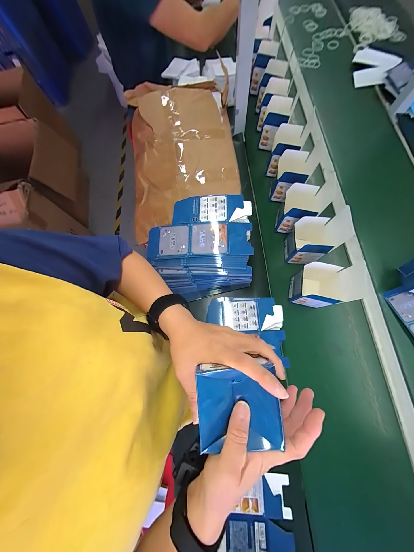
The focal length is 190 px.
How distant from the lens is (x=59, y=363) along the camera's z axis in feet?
0.530

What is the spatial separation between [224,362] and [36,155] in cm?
179.8

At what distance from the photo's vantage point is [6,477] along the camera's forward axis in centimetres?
12.4

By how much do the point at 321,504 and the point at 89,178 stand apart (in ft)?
6.792

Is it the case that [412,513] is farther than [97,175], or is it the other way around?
[97,175]

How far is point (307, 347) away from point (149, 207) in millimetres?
607

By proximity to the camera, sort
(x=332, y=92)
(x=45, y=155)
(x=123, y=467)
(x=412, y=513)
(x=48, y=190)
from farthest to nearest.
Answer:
(x=45, y=155), (x=48, y=190), (x=332, y=92), (x=412, y=513), (x=123, y=467)

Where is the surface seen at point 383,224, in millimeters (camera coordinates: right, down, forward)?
(696, -202, 737)

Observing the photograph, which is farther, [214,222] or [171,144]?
[171,144]

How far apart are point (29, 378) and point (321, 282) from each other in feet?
2.007

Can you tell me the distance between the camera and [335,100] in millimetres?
766

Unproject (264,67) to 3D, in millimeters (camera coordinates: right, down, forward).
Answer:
(200, -730, 655)

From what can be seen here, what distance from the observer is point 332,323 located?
520mm

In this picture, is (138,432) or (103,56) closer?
(138,432)

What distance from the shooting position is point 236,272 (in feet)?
1.449

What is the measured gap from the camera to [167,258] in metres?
0.449

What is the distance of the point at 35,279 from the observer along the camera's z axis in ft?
0.582

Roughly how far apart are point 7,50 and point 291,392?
250.7cm

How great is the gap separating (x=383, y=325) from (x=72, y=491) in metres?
0.682

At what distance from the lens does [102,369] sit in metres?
0.179

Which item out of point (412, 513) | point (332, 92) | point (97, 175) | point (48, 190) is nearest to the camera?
point (412, 513)

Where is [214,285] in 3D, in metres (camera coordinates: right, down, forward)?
(0.020, 0.026, 0.514)

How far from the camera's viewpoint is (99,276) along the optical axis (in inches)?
9.94
